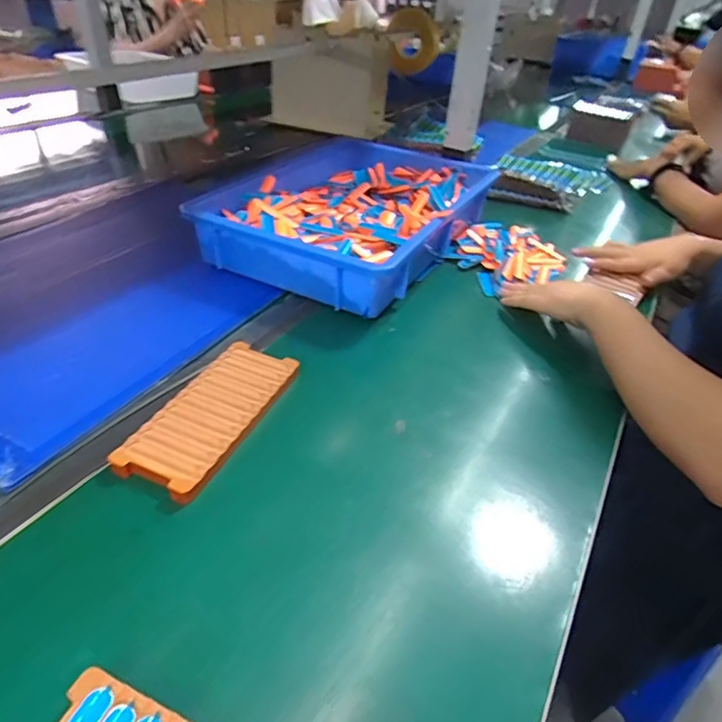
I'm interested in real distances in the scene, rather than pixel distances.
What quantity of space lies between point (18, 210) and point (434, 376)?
686mm

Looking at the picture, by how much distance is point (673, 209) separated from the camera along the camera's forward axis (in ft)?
3.660

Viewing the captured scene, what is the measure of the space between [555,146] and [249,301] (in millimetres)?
1118

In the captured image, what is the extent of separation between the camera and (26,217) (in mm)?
762

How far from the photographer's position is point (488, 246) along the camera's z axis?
76.3 centimetres

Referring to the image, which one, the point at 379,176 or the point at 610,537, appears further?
the point at 379,176

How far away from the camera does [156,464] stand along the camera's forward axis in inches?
15.55

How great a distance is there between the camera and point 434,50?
5.407ft

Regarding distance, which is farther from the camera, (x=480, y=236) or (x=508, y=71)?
(x=508, y=71)

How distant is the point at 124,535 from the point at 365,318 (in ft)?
1.117

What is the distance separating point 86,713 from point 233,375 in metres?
0.277

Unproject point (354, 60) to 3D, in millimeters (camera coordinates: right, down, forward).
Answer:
(-14, -684, 1165)

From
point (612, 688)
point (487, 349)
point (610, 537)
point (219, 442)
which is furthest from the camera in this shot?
point (612, 688)

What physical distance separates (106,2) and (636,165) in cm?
186.8

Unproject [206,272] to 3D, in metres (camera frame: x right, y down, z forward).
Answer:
(-0.202, -0.116, 0.667)

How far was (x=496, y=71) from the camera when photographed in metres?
1.948

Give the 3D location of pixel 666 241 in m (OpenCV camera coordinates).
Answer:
(0.439, -0.171, 0.735)

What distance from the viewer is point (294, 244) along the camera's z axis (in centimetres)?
57.6

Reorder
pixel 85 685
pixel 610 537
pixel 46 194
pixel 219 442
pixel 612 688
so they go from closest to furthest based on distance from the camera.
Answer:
pixel 85 685, pixel 219 442, pixel 610 537, pixel 612 688, pixel 46 194

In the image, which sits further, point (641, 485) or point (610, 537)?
point (610, 537)

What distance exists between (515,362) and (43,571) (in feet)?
1.536

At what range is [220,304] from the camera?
621 mm

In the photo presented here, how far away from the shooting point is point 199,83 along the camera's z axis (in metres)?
1.527
